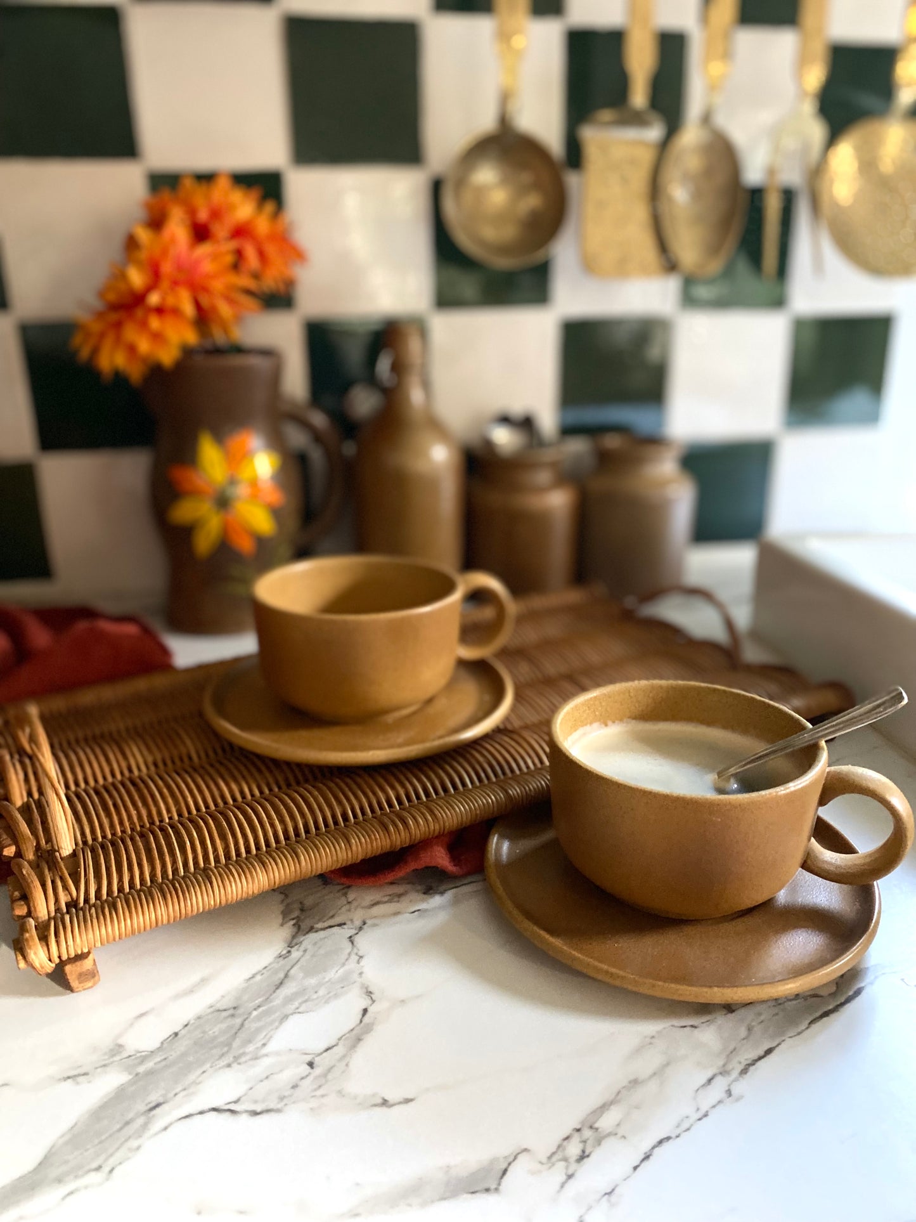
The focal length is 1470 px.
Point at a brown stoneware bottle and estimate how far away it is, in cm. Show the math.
Location: (409, 467)
Opposite edges: (399, 323), (416, 557)
Size in pixels = sqrt((416 - 399)**2 + (557 - 323)**2) = 235 px
Real size ~ 15.4 cm
Depth = focal length * real size / size in pixels = 1470 * 15.4 / 235 = 96.3 cm
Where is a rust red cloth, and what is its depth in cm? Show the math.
Location: (421, 857)
Opposite edges: (328, 877), (485, 843)
Size in pixels = sqrt((485 - 328)**2 + (877 - 843)**2) = 161 px
Real size ~ 7.1 cm
Depth = focal length * real size / size in pixels = 1470 * 7.1 / 161 = 64.8 cm
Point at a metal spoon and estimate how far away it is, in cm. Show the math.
Location: (817, 735)
Opposite edges: (712, 781), (905, 693)
Size in pixels = sqrt((905 - 712)**2 + (781 - 693)**2) = 212 px
Real size ~ 8.6 cm
Depth = focal length * real size / size in pixels = 1470 * 8.6 / 212 = 59.6 cm
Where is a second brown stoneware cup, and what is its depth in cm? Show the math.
Location: (367, 633)
Opposite edges: (258, 643), (515, 616)
Size in pixels = sqrt((515 - 258)**2 + (643 - 616)**2) = 258 px
Real size ~ 12.4 cm
Depth = focal length * real size / size in pixels = 1470 * 12.4 / 258 = 70.7 cm
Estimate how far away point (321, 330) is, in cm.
102.3
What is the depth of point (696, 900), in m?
0.576
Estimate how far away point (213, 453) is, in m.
0.925
